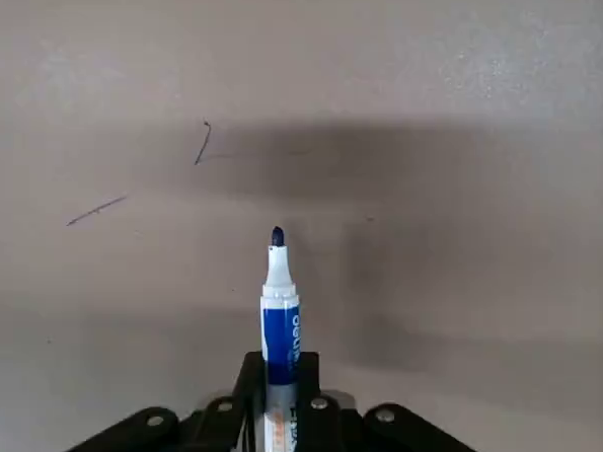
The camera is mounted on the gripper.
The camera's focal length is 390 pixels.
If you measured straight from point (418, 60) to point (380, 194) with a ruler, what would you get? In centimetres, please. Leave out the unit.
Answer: 5.3
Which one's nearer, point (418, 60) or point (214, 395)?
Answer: point (418, 60)
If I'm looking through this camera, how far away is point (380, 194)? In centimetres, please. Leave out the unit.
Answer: 16.4
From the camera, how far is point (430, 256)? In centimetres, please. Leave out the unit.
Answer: 16.5
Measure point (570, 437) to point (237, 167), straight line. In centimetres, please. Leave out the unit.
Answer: 18.8
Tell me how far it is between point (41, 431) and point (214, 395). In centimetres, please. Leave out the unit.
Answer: 14.7
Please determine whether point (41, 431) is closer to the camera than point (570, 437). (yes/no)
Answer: No
